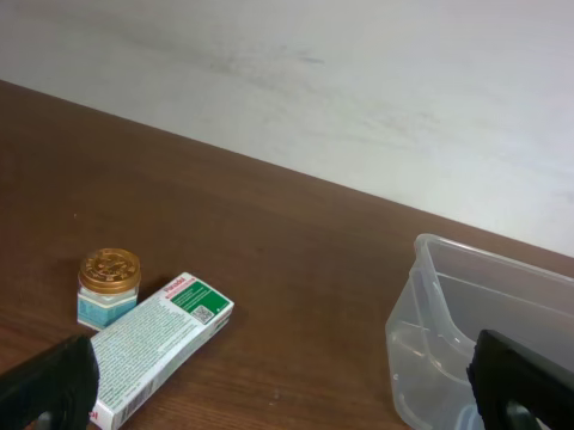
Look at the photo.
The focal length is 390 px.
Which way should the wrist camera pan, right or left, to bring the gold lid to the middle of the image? left
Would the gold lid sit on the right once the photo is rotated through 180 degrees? yes
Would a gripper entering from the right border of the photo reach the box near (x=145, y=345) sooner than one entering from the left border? no
